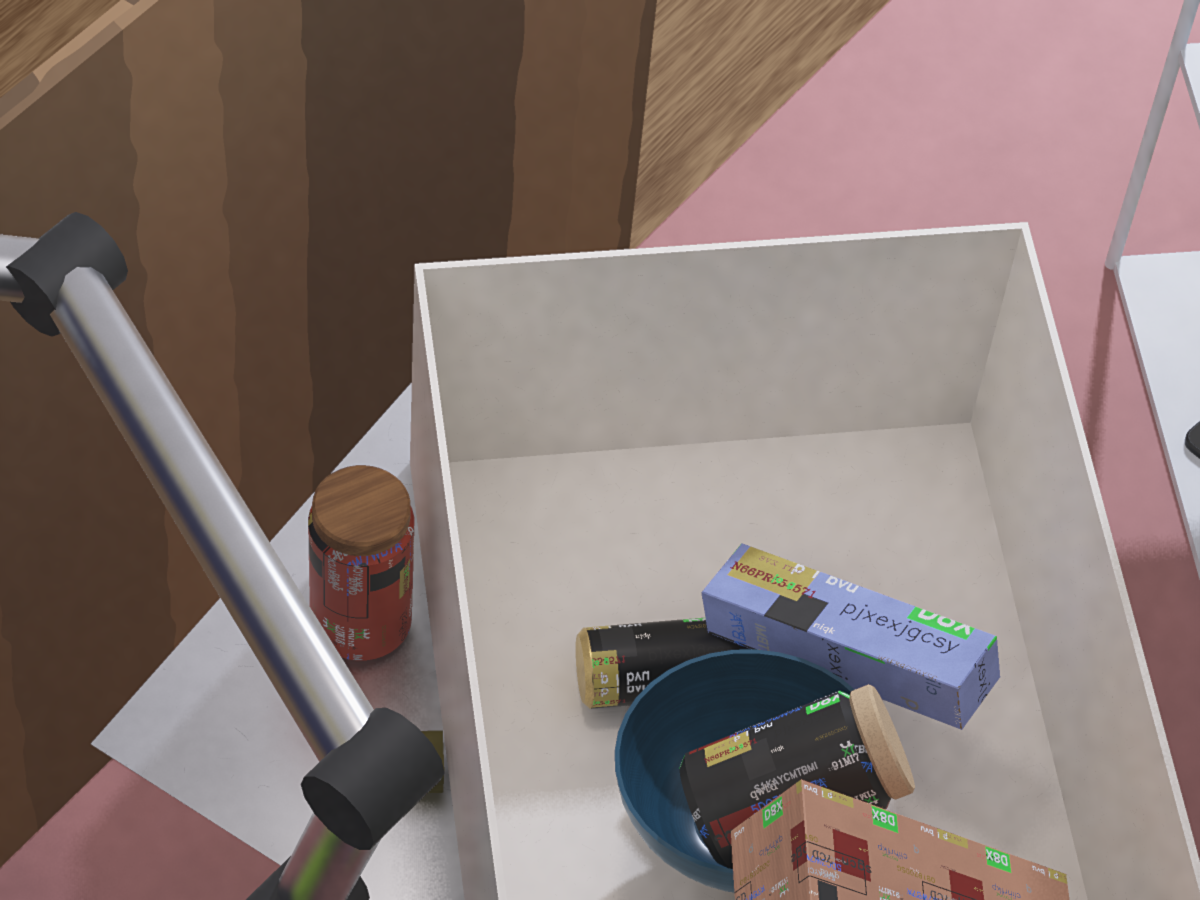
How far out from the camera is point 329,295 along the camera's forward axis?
9.267 ft

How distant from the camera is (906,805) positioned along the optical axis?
2.122 meters

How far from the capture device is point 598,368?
219.0 cm

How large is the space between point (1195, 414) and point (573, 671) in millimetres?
493

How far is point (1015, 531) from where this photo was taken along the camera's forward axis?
2202 mm

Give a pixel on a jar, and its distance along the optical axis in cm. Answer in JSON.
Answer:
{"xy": [791, 753], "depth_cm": 194.6}

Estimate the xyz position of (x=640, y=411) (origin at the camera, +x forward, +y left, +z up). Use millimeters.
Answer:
(2237, -28, 26)

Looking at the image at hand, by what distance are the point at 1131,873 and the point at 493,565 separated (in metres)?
0.487

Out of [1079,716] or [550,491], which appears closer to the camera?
[1079,716]

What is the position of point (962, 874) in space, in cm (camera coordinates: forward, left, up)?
(188.4, -20.9, -24.4)

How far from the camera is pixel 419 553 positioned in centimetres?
221.5

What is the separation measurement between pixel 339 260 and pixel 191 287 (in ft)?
0.742

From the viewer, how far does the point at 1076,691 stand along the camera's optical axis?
208.0cm

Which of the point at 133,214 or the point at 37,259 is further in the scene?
the point at 133,214

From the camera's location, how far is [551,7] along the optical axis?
287.3 centimetres

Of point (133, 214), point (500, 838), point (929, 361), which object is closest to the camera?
point (500, 838)

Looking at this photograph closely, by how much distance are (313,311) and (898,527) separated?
74.6 cm

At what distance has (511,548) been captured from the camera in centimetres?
221.8
